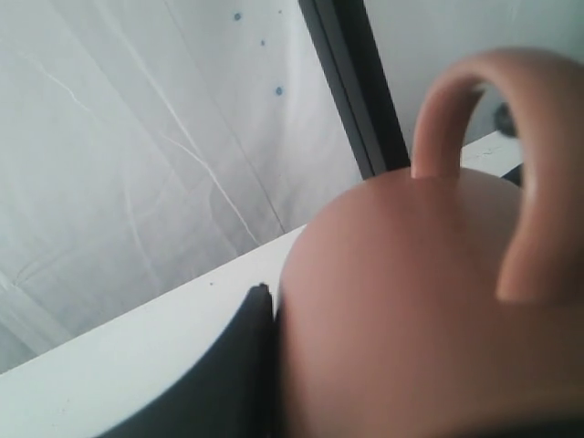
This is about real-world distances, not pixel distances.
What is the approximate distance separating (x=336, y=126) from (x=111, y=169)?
0.312m

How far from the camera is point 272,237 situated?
2.294 feet

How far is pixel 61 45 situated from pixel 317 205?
1.294 ft

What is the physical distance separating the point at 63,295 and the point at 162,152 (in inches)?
10.66

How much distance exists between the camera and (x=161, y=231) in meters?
0.658

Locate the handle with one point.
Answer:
[538, 164]

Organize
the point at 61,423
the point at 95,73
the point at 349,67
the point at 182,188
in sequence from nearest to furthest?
the point at 349,67, the point at 61,423, the point at 95,73, the point at 182,188

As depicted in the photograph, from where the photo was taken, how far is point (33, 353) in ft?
2.318

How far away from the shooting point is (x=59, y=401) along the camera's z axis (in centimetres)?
49.2

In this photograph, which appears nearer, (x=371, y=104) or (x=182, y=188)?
(x=371, y=104)

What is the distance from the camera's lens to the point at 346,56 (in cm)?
14.9

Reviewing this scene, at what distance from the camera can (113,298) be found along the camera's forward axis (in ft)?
2.270

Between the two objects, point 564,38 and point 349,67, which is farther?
point 564,38

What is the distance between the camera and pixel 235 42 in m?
0.566

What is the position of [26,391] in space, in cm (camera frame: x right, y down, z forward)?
(-30.8, 22.5, 52.9)

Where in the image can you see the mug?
(411, 311)

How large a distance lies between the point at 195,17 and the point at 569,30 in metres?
0.544

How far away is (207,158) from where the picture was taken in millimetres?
623

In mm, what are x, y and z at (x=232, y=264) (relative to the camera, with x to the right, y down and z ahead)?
(-77, 86, 590)
